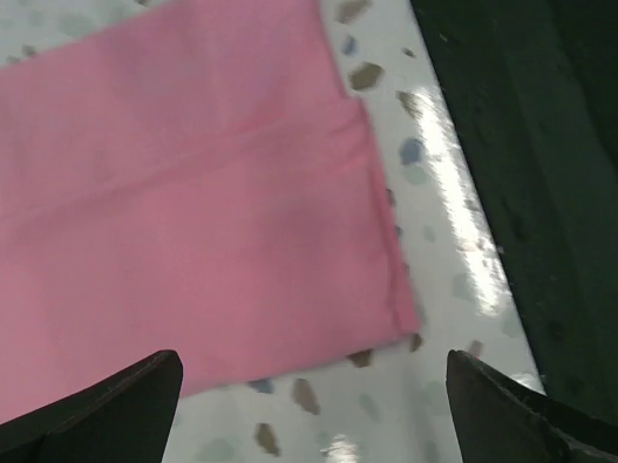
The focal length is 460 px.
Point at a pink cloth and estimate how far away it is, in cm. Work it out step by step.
Pixel: (171, 178)
Endpoints: (110, 30), (188, 393)
Span in pixels = sqrt((188 - 110)^2 + (393 - 30)^2) = 371 px
Real span: about 22.2 cm
Depth = focal length * real span / span in pixels = 460 * 22.2 / 371 = 27.5 cm
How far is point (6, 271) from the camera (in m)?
0.27
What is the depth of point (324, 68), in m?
0.25
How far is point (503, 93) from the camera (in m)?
0.23
